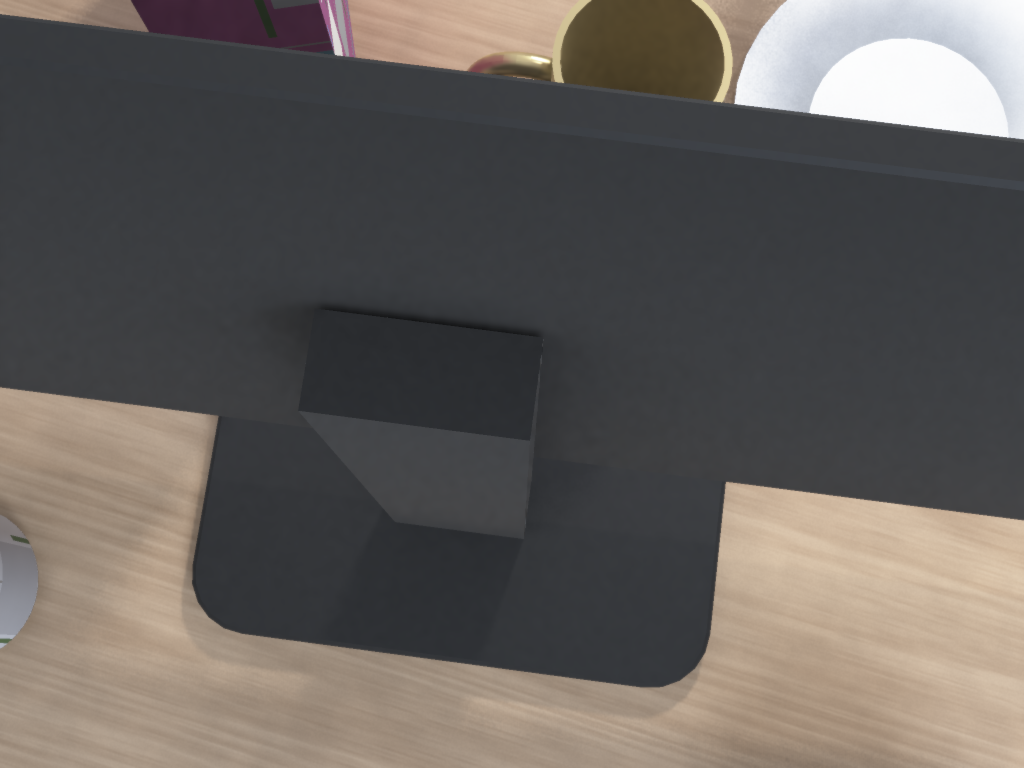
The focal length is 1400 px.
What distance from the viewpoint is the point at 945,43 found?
642mm

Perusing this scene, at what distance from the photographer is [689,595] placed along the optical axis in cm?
58.9

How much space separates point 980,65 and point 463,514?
0.323 metres

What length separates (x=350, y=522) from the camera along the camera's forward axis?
59.5cm

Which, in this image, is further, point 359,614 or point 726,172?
point 359,614

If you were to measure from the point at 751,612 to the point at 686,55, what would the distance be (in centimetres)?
23.5

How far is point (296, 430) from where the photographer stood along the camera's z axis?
1.978 ft

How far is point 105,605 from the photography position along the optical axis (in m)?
0.599

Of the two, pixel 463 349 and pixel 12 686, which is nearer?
pixel 463 349

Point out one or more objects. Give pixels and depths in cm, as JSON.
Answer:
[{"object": "monitor", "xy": [447, 303], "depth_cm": 31.9}]

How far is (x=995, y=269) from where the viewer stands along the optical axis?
24.4 cm

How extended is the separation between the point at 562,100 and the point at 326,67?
0.036 m

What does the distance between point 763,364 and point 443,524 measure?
0.262 metres

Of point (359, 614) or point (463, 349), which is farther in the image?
point (359, 614)

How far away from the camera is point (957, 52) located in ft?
2.105

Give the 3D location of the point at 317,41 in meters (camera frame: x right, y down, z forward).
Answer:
(-0.067, -0.119, 0.487)

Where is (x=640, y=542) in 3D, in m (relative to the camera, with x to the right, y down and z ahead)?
(0.054, 0.067, 0.593)

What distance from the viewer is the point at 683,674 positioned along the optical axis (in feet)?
1.914
